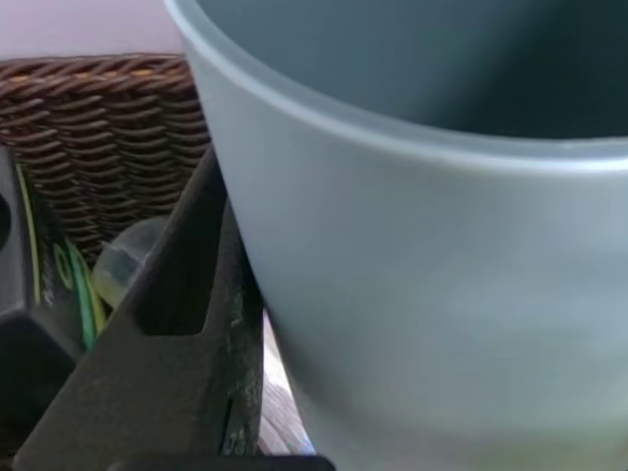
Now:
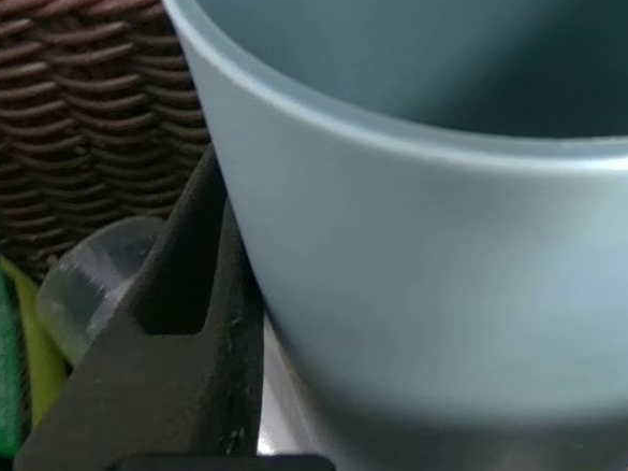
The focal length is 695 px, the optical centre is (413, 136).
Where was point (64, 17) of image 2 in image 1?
[123, 93]
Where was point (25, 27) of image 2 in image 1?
[98, 100]
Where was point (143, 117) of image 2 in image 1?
[165, 154]
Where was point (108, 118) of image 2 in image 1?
[144, 155]
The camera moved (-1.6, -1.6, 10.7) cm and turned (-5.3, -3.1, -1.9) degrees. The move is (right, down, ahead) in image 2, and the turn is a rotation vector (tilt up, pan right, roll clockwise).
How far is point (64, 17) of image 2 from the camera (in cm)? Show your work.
Match in image 1: (123, 93)
Lens distortion: small
Without the rotation = (123, 93) rotated by (5.3, 3.1, 1.9) degrees = (166, 21)
Shift in x = 166 − 64 = 102 px
Pixels from centre = 166 − 413 = -247 px
Depth = (focal length × move right − pixels from centre × move ahead) ÷ shift = (695 × (-1.6) − (-247) × 10.7) ÷ 102 = (-1112 − (-2642.9)) ÷ 102 = 1530.9 ÷ 102 = 15.0 cm
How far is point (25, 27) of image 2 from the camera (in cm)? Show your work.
Match in image 1: (98, 100)
Lens distortion: small
Without the rotation = (98, 100) rotated by (5.3, 3.1, 1.9) degrees = (142, 27)
Shift in x = 142 − 25 = 117 px
Pixels from centre = 142 − 413 = -271 px
Depth = (focal length × move right − pixels from centre × move ahead) ÷ shift = (695 × (-1.6) − (-271) × 10.7) ÷ 117 = (-1112 − (-2899.7)) ÷ 117 = 1787.7 ÷ 117 = 15.3 cm
